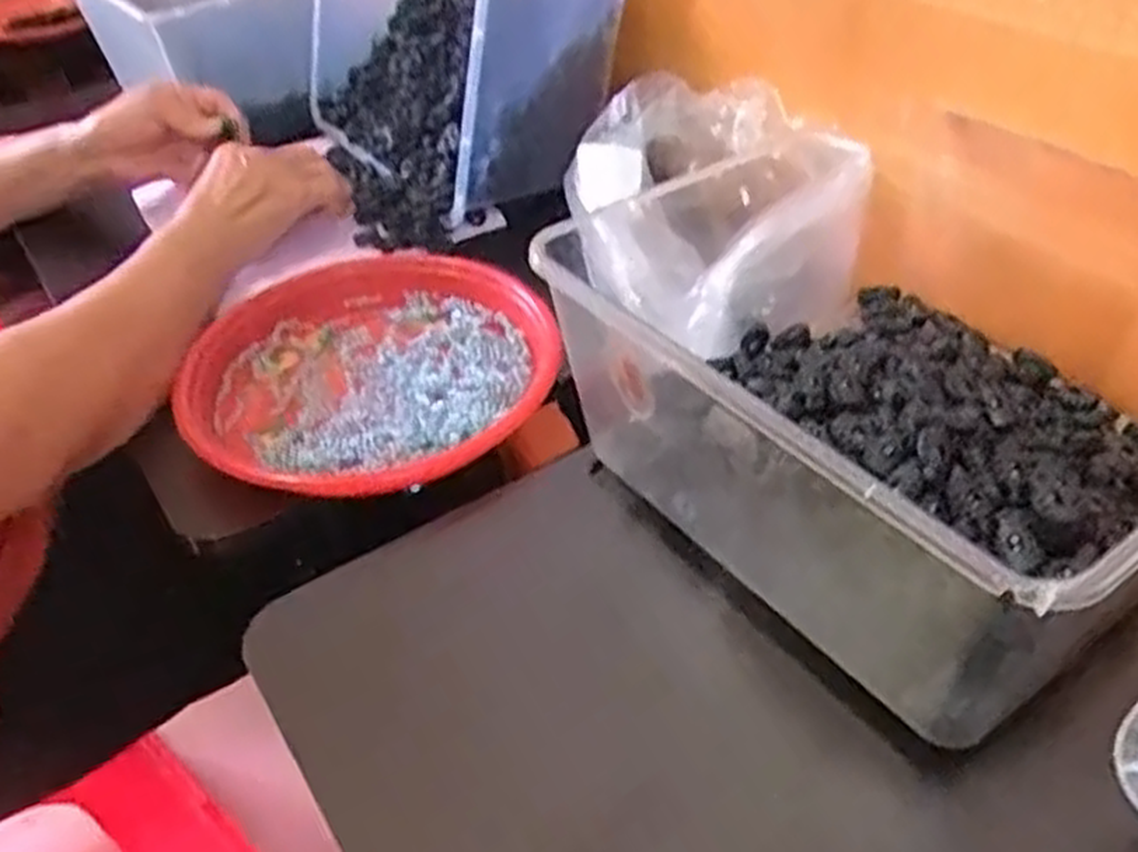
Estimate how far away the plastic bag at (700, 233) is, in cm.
67.3
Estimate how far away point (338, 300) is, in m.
0.617
